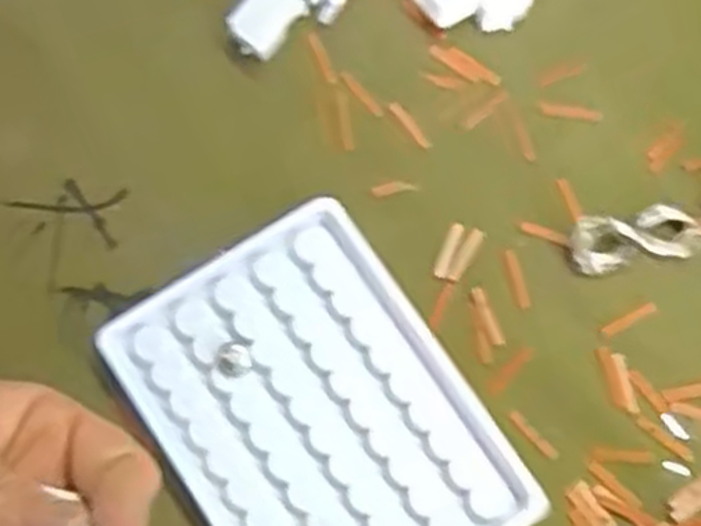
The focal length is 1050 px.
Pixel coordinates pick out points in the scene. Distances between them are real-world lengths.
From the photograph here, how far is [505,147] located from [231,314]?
11.8 cm

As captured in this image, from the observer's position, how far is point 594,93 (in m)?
0.40

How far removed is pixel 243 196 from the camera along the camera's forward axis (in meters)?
0.38

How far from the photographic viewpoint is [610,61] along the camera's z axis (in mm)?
404

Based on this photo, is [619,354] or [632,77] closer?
[619,354]

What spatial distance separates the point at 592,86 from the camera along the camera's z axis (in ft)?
1.31

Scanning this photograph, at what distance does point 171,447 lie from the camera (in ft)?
1.10

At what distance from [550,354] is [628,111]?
0.329ft

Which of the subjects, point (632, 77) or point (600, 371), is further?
point (632, 77)

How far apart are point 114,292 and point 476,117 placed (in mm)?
145

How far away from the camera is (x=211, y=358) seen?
34.5 centimetres

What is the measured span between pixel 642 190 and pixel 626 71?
0.05m

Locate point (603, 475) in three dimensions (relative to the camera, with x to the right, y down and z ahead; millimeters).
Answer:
(85, 72, 349)

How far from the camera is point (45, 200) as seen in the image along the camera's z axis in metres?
0.37

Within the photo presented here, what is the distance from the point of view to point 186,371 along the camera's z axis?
0.34 m

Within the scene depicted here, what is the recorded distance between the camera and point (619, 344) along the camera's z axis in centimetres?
36.4

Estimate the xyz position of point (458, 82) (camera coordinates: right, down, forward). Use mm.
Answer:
(40, -67, 394)

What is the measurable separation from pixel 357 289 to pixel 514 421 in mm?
70

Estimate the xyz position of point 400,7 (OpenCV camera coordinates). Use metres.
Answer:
(0.019, -0.095, 0.399)

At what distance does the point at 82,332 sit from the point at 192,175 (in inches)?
2.70

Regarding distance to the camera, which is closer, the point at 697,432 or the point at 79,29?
the point at 697,432
